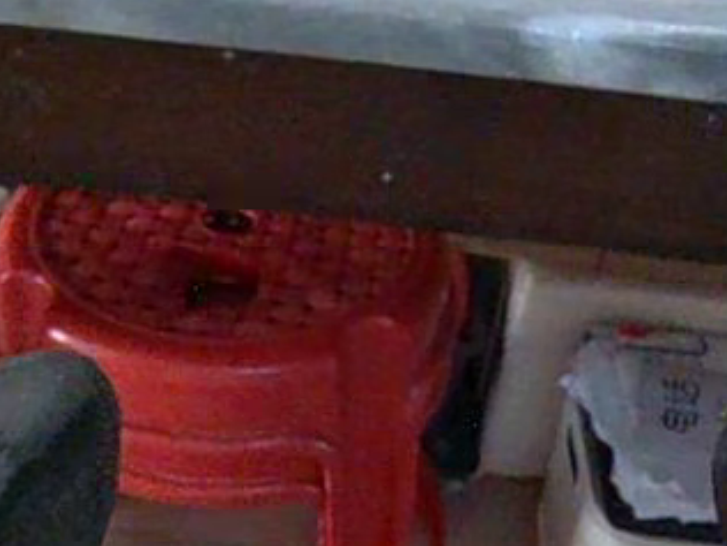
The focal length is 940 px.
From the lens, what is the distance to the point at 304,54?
26.8 centimetres

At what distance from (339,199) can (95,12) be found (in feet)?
0.31

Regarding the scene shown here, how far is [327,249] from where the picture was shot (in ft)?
1.97

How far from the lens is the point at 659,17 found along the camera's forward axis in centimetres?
27.1

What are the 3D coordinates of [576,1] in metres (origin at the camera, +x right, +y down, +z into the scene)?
(0.061, -0.077, 0.275)

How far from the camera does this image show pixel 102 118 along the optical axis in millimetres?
292

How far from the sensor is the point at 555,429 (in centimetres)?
98.1

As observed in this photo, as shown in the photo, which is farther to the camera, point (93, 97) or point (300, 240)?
point (300, 240)

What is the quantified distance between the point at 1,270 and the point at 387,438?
256 millimetres

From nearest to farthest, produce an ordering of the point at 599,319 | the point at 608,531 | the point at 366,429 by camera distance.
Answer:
1. the point at 366,429
2. the point at 608,531
3. the point at 599,319

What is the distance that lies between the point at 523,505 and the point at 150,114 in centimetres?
82.4

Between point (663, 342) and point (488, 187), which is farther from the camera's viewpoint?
point (663, 342)

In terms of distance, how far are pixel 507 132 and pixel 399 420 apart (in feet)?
1.04

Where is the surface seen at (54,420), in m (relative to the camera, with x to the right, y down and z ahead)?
(-0.027, 0.013, 0.081)

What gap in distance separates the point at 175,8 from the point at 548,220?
137mm

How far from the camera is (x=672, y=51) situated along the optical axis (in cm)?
26.5

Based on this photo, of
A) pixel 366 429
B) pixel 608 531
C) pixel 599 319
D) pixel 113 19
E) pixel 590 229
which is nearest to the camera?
pixel 113 19

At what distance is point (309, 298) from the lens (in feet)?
1.83

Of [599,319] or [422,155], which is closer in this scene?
[422,155]

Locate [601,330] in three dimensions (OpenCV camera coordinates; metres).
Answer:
(0.225, 0.055, 0.878)

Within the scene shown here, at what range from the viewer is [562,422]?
0.91 m

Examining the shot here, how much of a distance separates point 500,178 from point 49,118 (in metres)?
0.14

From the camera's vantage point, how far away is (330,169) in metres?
0.30
